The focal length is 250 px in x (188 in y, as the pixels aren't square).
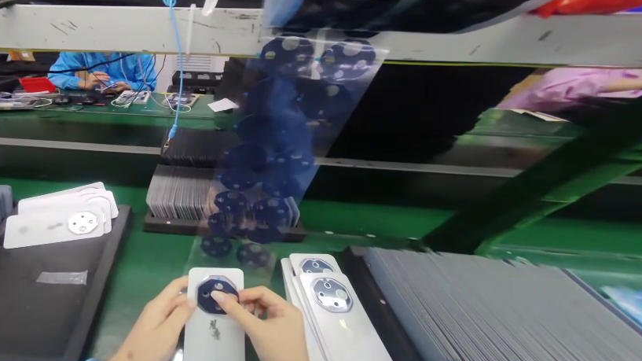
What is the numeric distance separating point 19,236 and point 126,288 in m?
0.23

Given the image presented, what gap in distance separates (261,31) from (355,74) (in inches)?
4.26

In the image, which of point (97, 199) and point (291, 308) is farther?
point (97, 199)

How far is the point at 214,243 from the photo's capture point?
39.2 cm

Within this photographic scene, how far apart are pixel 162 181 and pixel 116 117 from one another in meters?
0.73

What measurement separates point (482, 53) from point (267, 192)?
0.924 ft

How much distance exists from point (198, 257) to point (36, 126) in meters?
1.07

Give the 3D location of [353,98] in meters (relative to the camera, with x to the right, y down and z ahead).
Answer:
(0.033, -0.115, 0.310)

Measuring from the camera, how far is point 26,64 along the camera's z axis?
2.673 ft

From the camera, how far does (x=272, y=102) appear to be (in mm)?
287

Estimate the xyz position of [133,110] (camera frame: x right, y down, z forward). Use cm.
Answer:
(-70.4, -38.4, 83.3)

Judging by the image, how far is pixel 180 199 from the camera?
1.381 ft

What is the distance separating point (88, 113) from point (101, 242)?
84.7 centimetres

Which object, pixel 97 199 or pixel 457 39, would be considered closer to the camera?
pixel 457 39

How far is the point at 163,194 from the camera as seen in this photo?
41.3 centimetres

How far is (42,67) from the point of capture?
2.813 ft

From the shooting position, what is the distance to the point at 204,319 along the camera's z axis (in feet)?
0.99

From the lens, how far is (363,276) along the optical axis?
511 mm

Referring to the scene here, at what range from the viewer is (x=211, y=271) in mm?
322

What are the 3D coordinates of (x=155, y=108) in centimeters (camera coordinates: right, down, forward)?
(-61.4, -39.4, 87.4)
